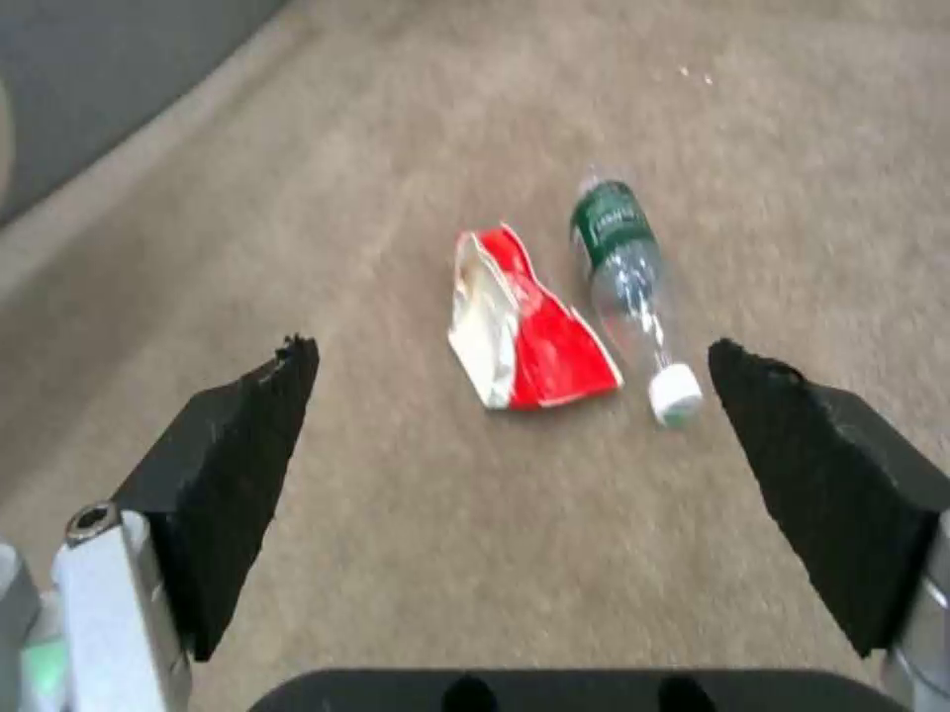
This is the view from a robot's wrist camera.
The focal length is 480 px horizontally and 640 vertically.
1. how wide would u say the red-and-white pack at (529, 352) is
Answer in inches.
Approximately 3.4 in
